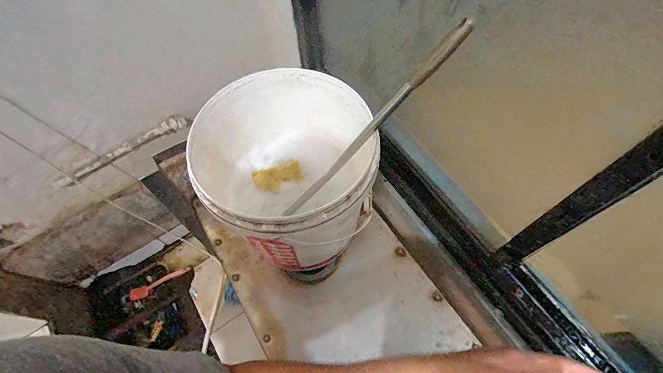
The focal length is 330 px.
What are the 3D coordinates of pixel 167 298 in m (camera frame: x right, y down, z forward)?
(-0.712, 0.486, 1.455)

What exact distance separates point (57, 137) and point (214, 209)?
685mm

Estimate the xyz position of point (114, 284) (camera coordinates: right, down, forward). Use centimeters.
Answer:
(-92.1, 41.8, 142.4)

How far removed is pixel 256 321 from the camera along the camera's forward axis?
0.70 m

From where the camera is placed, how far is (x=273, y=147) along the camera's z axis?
0.76m

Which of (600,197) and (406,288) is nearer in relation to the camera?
(600,197)

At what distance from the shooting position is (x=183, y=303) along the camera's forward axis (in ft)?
4.79

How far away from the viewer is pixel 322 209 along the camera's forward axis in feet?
1.60

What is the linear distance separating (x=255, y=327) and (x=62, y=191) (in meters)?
0.78

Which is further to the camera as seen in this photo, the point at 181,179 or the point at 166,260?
the point at 166,260

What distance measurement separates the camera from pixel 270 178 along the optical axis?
751 millimetres

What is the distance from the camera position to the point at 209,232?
0.79m

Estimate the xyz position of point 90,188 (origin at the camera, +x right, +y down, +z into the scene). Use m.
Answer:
(-0.763, 0.007, 1.061)

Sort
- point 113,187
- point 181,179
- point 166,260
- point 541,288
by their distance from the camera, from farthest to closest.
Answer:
point 166,260 → point 181,179 → point 113,187 → point 541,288

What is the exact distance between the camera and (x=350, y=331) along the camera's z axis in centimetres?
71.0

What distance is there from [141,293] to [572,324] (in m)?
1.54

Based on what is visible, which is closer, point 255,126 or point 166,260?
point 255,126

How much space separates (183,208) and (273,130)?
0.78m

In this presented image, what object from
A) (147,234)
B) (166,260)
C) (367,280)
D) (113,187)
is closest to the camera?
(367,280)

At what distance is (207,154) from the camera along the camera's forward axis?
2.281 feet

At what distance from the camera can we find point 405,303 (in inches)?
27.97

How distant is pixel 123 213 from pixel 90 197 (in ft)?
0.42

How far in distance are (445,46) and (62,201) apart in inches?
46.33
